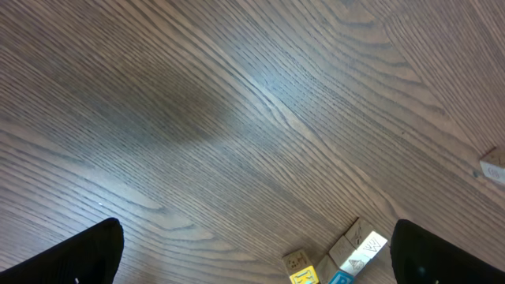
Q: What depth would a depth sensor at the camera report for the W-sided cube at x=297, y=263 in centimetres? Digits only.
A: 30.4
Q: What's the planar correction from the current tool axis to the W-sided cube at x=297, y=263 in centimetres? Digits only. Count right and up as positive.
A: (+5.2, -19.0)
